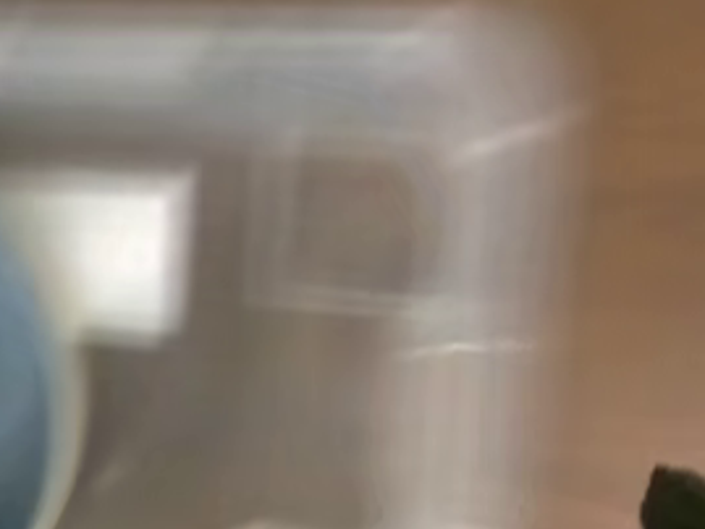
distance point 95,498 and point 224,176
Report lengths in cm. Leave out the unit.
15.8
What distance separates point 386,375 from the camera? Report lengths in cm. Leave out the unit.
36.9
Please tell me the depth of point 224,176 as seen from the camera. Report lengths in cm. Leave out the unit.
37.2
Tell me the distance from the viewpoint to point 462,3. Report lengths in cm. Leave out the unit.
36.3
